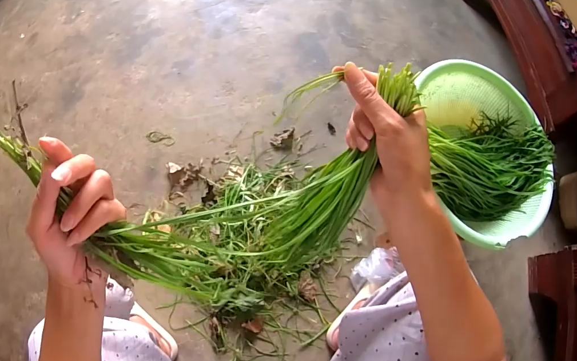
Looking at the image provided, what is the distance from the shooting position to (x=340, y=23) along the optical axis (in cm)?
104.1

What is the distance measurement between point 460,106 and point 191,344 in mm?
786

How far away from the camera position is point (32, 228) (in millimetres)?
212

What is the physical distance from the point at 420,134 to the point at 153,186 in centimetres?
72.5

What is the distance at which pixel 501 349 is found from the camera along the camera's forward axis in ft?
0.97

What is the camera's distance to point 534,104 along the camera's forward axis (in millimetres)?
904

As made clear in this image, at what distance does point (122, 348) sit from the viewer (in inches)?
14.60

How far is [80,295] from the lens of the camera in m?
0.25

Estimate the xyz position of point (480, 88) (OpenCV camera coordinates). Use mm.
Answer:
(390, -183, 612)

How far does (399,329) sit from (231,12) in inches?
39.43

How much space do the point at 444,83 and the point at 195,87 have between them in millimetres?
649

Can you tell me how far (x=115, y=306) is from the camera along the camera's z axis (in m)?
0.52

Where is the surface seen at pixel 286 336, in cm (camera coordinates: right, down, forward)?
(0.6, 36.9, 78.3)

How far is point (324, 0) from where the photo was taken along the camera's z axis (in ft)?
3.49

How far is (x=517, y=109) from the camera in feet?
1.90

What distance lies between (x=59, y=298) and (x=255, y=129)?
71.5 cm

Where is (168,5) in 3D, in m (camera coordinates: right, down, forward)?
(-0.362, -0.582, 1.006)
